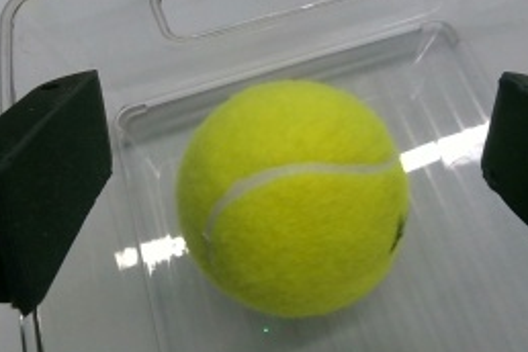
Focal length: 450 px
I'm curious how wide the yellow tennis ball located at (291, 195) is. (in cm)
Probably around 5.8 centimetres.
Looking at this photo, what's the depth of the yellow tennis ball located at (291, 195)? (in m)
Looks like 0.102 metres.
